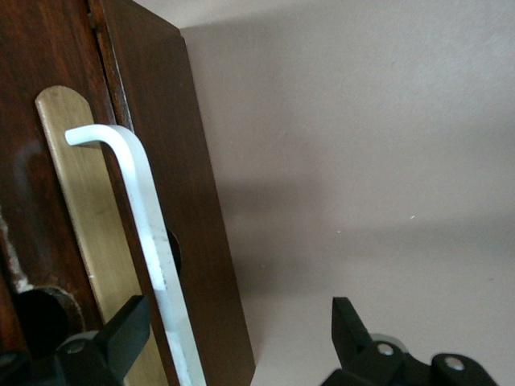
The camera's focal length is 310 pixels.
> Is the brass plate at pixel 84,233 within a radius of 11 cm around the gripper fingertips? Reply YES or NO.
YES
